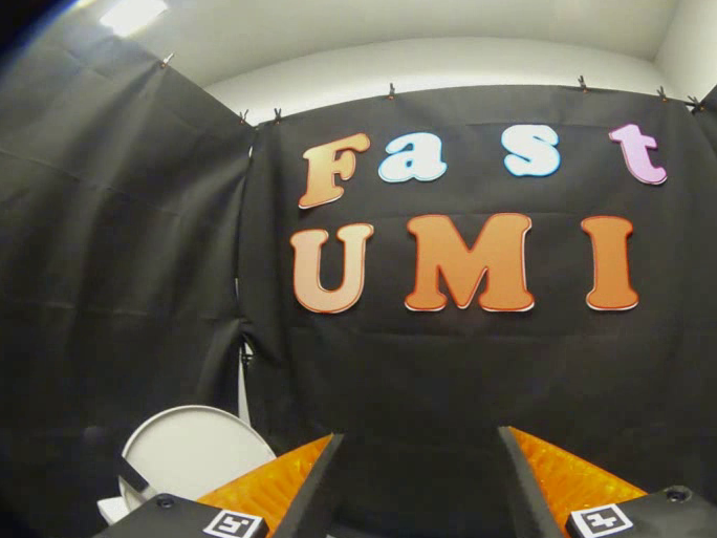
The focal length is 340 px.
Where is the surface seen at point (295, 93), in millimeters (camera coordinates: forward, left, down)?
(1560, 390, -1070)

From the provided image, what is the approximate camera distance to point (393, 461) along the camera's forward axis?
0.942 m

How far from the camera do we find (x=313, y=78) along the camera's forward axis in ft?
5.055

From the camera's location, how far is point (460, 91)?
3.658 ft

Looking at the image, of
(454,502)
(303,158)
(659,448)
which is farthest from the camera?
(303,158)

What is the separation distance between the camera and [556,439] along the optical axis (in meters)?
0.716

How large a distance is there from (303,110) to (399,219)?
89.3cm

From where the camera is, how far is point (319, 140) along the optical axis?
133.4cm

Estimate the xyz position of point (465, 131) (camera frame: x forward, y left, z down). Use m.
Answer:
(1.062, -0.353, -0.567)

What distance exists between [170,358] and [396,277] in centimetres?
86.3

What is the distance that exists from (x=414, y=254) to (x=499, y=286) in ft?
0.937

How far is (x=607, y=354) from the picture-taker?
710mm

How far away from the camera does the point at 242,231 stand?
1311mm

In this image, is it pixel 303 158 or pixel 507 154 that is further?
pixel 303 158

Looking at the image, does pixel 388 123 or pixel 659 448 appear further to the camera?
pixel 388 123

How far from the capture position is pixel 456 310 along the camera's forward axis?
94.0cm

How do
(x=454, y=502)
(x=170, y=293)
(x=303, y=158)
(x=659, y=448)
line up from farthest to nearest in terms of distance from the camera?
(x=303, y=158)
(x=170, y=293)
(x=454, y=502)
(x=659, y=448)

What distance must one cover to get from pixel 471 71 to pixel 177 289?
152.6cm

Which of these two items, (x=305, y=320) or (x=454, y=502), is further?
(x=305, y=320)

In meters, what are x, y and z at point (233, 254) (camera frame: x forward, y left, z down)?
(1.289, 0.506, -0.073)

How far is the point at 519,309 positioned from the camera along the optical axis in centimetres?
85.6

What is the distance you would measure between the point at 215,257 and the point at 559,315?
1.195 metres

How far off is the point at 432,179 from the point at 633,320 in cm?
80.7
